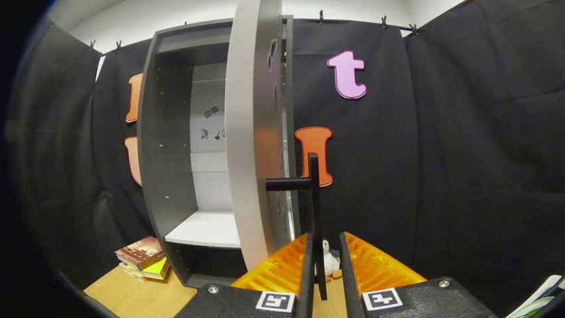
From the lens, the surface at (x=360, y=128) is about 94.7 centimeters away.
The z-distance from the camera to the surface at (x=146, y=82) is 43.8 centimeters.
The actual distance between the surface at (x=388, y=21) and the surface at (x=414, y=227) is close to 138.9 centimeters.
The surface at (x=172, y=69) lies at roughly 56.1 centimeters from the camera.
